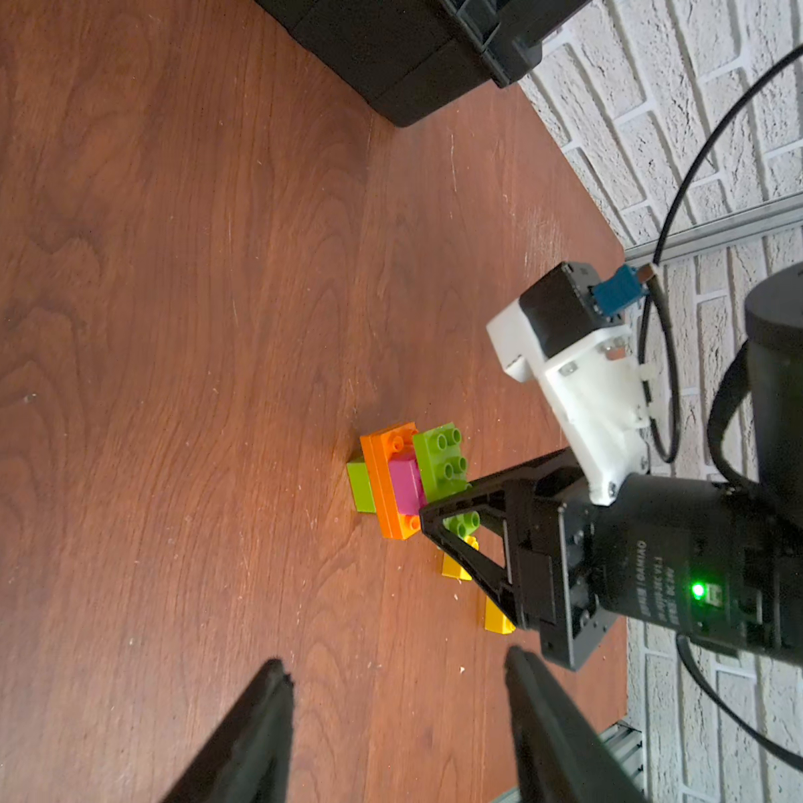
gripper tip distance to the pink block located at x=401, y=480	181 millimetres
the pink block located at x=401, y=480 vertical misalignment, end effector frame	71 millimetres down
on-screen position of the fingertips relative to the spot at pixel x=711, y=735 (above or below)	above
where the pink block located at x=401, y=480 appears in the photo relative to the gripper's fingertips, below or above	above
